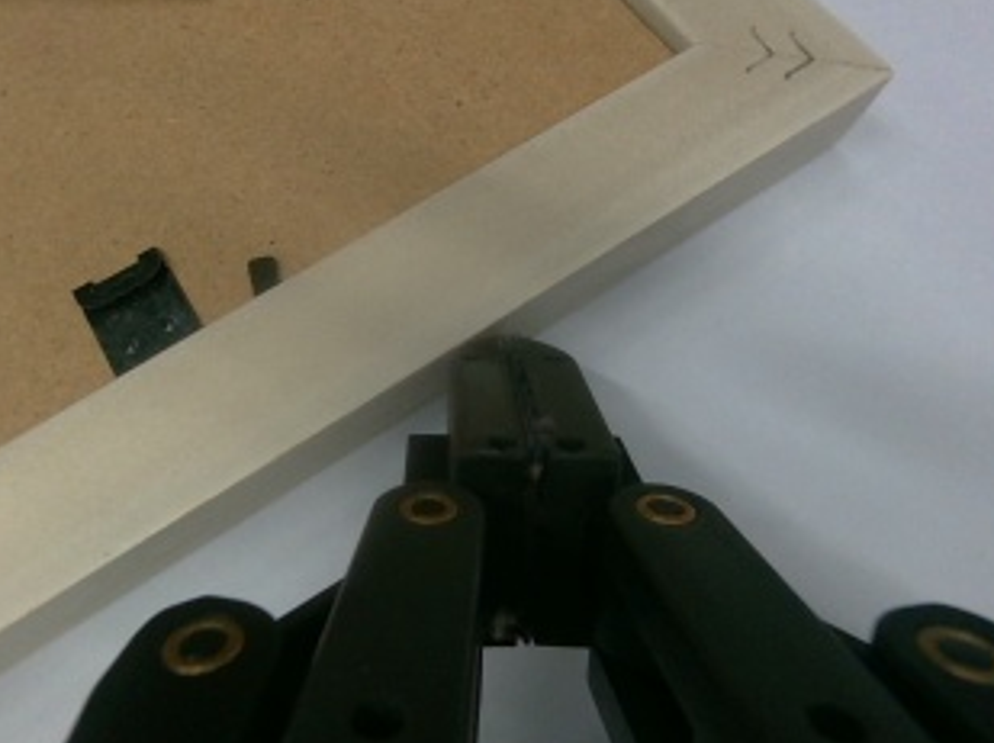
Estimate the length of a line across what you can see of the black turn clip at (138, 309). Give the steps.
True size ≈ 1.6 cm
Endpoints: (93, 335), (180, 287)
Size in pixels = sqrt((180 - 93)^2 + (335 - 287)^2) = 99 px
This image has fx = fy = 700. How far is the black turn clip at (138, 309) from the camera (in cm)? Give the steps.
Depth = focal length * true size / size in pixels = 700 * 1.6 / 99 = 11.3 cm
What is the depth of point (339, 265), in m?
0.106
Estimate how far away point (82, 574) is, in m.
0.090
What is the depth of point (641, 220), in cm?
10.3
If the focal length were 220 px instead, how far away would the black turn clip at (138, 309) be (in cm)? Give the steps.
Depth = focal length * true size / size in pixels = 220 * 1.6 / 99 = 3.6 cm
